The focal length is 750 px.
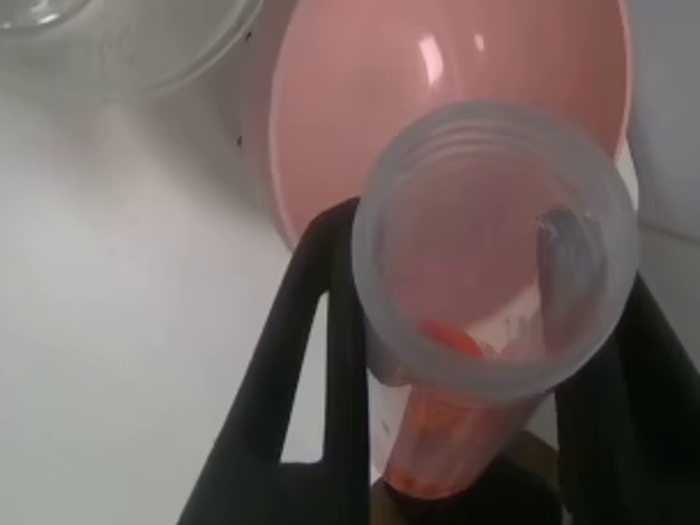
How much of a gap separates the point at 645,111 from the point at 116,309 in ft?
0.902

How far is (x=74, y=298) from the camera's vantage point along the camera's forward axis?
0.264 meters

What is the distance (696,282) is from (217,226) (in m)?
0.297

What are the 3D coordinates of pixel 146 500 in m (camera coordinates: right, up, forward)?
(-0.081, -0.096, 0.304)

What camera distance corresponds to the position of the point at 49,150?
245 mm

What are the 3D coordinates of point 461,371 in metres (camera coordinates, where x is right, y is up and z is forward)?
(0.013, -0.013, 0.089)

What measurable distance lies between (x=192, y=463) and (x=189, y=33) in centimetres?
16.9

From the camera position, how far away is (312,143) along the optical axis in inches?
11.16

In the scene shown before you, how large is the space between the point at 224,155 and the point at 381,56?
0.235ft

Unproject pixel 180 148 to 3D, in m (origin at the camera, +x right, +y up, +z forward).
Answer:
(-0.059, 0.040, 0.268)

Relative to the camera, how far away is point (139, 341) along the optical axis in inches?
11.11

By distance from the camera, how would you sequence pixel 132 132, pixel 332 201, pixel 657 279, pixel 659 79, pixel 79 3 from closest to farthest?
1. pixel 79 3
2. pixel 132 132
3. pixel 332 201
4. pixel 659 79
5. pixel 657 279

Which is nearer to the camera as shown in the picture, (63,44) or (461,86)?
(63,44)

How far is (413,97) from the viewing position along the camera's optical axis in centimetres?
30.3

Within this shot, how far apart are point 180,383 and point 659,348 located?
0.235 meters

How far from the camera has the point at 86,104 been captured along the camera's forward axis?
9.73 inches

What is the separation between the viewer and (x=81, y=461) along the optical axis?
11.20 inches

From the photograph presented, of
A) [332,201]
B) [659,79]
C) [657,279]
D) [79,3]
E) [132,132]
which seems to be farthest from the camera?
[657,279]

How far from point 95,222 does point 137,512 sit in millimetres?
122

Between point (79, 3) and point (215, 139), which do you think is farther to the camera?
point (215, 139)

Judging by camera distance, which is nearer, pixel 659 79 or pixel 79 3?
pixel 79 3

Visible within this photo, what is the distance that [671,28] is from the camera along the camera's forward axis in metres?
0.328

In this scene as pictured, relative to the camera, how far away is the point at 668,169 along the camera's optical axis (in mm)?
391
